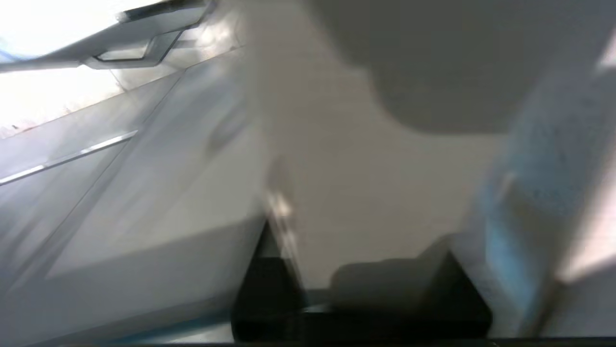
Operator: distance camera point (60, 221)
Robot: 13.2 inches
Operator: camera to point (57, 118) distance pls
Robot: 33.9 inches
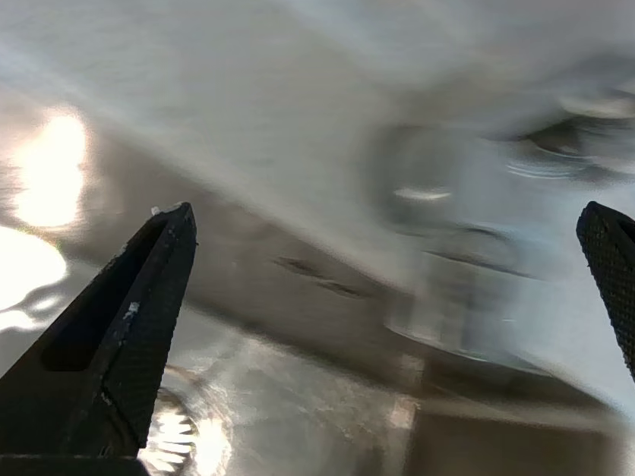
Operator: distance camera point (118, 96)
Robot: 7.9 inches
Operator: camera to point (188, 66) distance pls
Robot: 8.5 inches
